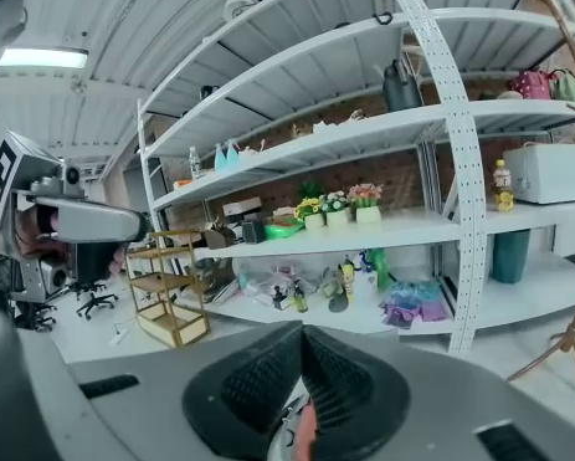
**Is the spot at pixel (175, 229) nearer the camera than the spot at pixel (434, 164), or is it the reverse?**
the spot at pixel (434, 164)

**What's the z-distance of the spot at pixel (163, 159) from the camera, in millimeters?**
roughly 1526 mm

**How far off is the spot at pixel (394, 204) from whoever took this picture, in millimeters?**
roughly 1170 mm

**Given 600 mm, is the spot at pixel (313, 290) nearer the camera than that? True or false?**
false

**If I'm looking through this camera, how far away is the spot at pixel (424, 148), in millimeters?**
roughly 931 mm

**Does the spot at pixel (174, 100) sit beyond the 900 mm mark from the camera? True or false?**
true

